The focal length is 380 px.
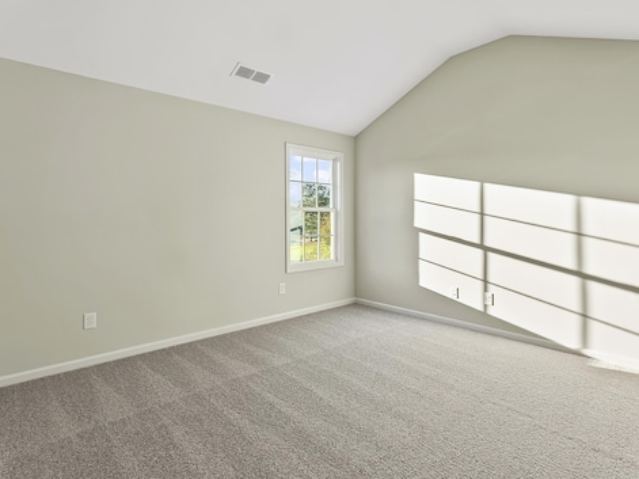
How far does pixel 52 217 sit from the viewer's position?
2.97m

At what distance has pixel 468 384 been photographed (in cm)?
277

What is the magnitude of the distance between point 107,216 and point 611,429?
12.5 ft

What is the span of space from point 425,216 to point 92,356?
3556mm

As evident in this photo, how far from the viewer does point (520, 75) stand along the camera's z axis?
3.60 meters

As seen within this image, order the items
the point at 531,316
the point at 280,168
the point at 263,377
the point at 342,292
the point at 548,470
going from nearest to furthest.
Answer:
the point at 548,470 < the point at 263,377 < the point at 531,316 < the point at 280,168 < the point at 342,292

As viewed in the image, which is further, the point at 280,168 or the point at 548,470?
the point at 280,168

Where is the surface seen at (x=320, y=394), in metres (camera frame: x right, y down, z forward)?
(0.01, 1.05, 2.64)

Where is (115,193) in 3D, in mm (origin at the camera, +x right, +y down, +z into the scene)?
(-1718, -396, 3270)

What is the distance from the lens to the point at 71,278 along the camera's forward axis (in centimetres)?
308

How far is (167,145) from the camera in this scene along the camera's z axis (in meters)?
3.55

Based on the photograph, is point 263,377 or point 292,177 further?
point 292,177

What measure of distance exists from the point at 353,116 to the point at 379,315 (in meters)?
2.51

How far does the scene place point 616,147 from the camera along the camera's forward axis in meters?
3.06

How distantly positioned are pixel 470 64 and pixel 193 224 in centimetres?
335

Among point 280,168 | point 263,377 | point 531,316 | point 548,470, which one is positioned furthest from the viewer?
point 280,168

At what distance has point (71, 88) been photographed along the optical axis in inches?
119

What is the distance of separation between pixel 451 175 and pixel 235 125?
2.42 m

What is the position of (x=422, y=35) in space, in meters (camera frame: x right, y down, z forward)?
(1.01, -1.98, 3.60)

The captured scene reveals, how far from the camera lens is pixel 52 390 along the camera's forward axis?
2.73 metres

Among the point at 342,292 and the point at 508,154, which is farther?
the point at 342,292

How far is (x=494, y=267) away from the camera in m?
3.85

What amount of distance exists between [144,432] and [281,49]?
3.10 meters
